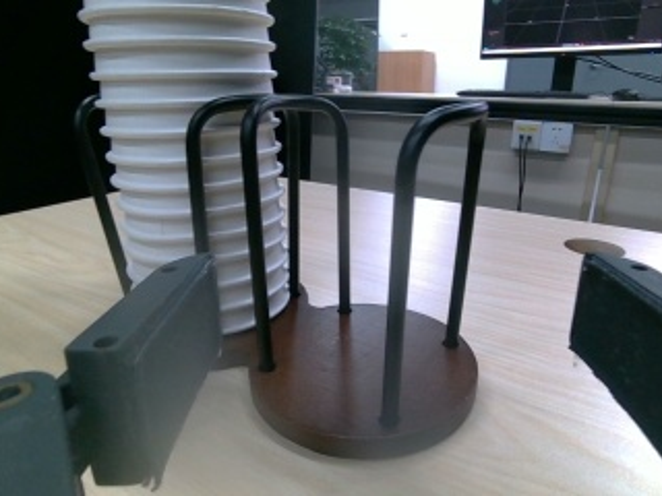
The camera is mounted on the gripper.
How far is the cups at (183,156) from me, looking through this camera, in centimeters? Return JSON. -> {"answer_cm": 20.1}
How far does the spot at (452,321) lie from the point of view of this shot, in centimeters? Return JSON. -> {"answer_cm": 21.4}
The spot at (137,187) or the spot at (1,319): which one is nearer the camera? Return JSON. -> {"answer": "spot at (137,187)"}
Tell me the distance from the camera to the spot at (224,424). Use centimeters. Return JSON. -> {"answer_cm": 19.0}
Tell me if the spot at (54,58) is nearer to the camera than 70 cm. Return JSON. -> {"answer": false}
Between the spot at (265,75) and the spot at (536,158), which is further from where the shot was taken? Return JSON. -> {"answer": "spot at (536,158)"}
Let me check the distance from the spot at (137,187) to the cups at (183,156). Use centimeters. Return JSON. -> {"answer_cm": 2.7}
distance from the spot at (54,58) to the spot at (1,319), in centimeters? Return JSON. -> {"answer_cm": 112.3}
